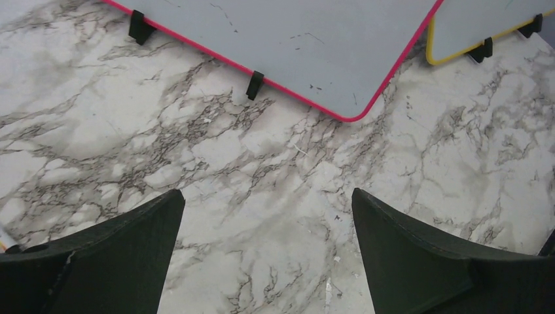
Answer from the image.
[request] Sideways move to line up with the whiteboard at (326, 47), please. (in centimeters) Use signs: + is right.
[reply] 6.2
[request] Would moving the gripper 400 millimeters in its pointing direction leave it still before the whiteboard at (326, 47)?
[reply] No
